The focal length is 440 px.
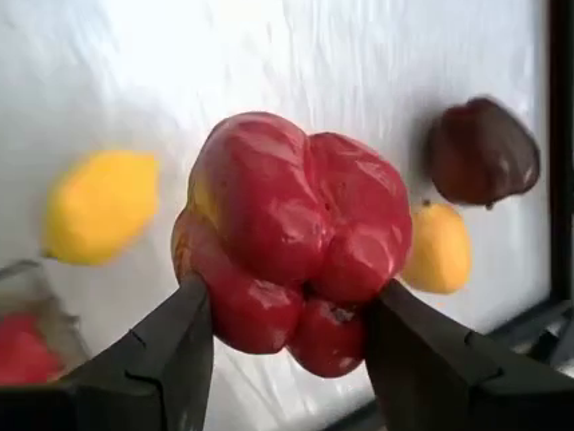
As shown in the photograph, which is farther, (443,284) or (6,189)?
(443,284)

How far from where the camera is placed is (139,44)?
24.1 cm

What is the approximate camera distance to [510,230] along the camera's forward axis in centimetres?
43.7

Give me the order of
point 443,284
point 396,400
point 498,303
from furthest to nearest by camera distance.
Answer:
point 498,303
point 443,284
point 396,400

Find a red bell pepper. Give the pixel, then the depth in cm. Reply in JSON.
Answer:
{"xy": [295, 233], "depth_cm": 9.4}

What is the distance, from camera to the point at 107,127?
24.3 centimetres

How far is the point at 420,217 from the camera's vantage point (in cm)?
33.0

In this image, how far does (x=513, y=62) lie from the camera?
1.251 feet

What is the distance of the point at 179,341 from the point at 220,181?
0.046 meters

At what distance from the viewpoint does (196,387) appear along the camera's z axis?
80mm

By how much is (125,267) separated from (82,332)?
51 mm

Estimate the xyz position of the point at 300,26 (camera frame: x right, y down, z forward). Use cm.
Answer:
(0.8, -12.3, 28.5)

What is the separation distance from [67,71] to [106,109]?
0.028 metres

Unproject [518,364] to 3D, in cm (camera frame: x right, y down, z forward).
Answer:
(3.3, 2.2, 6.6)

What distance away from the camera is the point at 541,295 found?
0.486m

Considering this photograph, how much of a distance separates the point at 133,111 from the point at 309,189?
18.4 cm

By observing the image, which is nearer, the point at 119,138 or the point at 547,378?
the point at 547,378

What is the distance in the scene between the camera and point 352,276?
9.5cm
